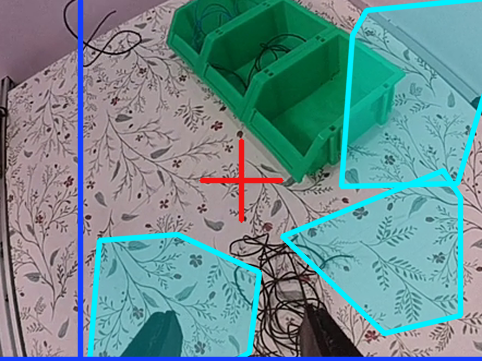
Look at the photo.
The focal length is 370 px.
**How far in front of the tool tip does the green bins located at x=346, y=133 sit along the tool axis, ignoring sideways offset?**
Approx. 32.5 centimeters

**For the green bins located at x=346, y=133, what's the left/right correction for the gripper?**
Right 13.5 centimeters

